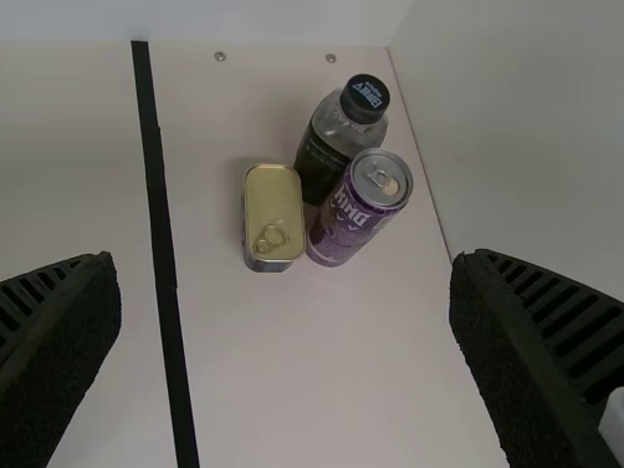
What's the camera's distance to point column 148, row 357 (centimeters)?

43.9 centimeters.

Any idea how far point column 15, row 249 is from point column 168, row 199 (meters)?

0.143 meters.

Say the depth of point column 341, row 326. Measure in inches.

19.5 inches.

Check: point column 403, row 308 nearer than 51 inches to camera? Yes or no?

Yes.

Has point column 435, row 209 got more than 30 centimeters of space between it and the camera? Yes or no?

Yes.

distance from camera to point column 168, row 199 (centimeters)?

49.8 centimeters.

